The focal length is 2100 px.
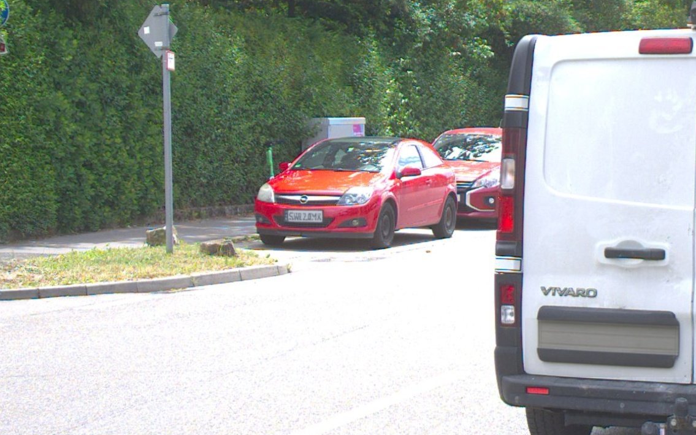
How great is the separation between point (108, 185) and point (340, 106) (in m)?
8.19

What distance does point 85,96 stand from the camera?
27545mm

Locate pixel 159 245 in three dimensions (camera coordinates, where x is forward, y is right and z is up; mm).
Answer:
(26159, -2334, -340)

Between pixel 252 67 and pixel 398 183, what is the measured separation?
21.4 ft

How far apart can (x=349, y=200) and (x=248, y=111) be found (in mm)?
6496

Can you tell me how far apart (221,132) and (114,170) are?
3.83 metres

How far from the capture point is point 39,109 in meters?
26.5

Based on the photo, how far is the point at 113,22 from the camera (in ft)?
94.9

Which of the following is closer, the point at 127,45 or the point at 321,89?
the point at 127,45

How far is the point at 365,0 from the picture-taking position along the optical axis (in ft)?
131

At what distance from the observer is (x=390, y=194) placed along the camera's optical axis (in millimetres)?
26624

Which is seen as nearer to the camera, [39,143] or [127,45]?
[39,143]

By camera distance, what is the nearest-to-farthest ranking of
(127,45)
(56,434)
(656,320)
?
(656,320) → (56,434) → (127,45)

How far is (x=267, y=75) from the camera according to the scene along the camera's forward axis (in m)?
33.4

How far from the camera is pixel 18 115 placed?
85.4ft

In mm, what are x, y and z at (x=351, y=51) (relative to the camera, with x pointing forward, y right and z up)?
(38136, 68, 3005)

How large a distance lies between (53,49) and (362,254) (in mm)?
4776

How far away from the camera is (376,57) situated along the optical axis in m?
39.1

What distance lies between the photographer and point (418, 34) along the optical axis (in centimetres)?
4053

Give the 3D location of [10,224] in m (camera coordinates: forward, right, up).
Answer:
(25.80, -4.13, -0.09)

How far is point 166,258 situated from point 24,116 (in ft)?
14.2

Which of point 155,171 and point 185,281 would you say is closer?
point 185,281

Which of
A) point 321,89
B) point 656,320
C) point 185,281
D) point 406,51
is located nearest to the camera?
point 656,320
